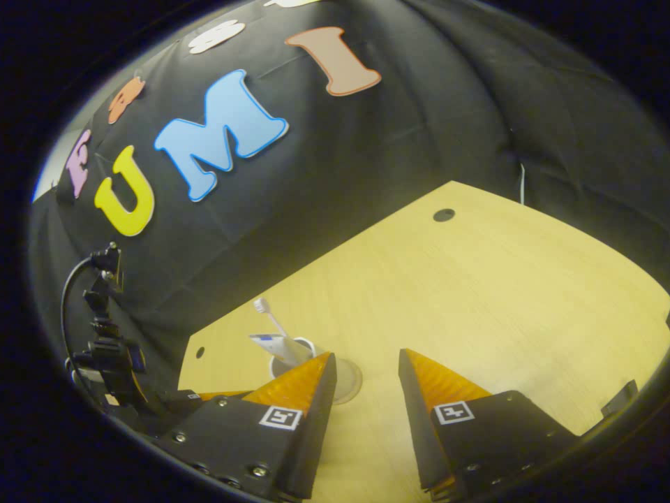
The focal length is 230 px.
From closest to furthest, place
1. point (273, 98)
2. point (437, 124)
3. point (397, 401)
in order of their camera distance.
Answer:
point (397, 401)
point (273, 98)
point (437, 124)

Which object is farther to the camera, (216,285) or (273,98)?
(216,285)

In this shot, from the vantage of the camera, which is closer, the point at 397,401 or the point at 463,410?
the point at 463,410

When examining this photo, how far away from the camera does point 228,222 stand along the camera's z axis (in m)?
0.570

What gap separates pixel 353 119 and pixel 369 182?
0.202 metres

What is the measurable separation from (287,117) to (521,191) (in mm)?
733

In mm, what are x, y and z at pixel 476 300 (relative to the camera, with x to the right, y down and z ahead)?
(197, 79, 263)

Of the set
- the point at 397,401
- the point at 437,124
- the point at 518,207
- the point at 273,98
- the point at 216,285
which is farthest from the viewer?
the point at 216,285

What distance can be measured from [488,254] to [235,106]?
67.3 centimetres

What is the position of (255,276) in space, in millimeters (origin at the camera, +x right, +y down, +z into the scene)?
(-249, 85, 660)

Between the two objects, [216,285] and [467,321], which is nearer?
[467,321]

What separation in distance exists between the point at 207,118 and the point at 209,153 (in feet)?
0.376

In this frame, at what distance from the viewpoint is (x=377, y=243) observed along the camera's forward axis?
1.758ft

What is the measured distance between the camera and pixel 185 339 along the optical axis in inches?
28.08

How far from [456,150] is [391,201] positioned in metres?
0.268

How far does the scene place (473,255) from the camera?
0.329 metres

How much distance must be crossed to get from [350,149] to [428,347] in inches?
20.79

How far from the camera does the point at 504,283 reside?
25.1cm

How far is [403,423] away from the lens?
0.595 feet

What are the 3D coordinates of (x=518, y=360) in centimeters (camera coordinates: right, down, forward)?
(20.3, 14.0, 16.0)

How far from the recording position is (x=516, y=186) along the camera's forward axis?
51.1 cm

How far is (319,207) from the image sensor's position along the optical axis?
0.591 metres

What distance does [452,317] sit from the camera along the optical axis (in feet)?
0.877
